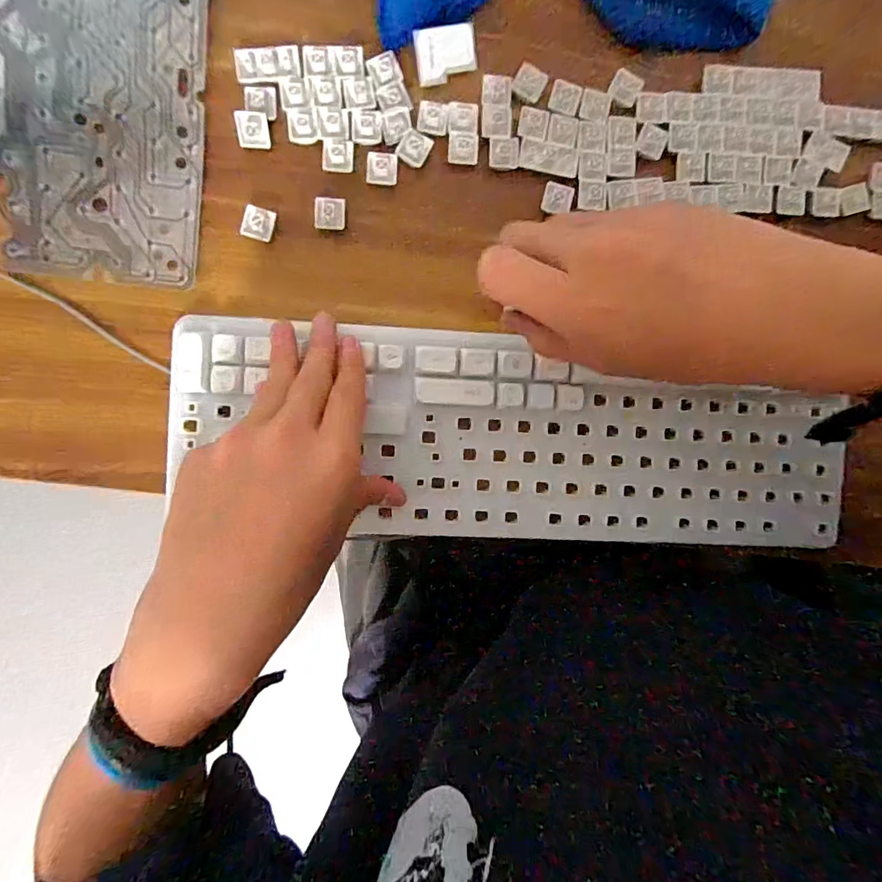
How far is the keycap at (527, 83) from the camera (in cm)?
28.2
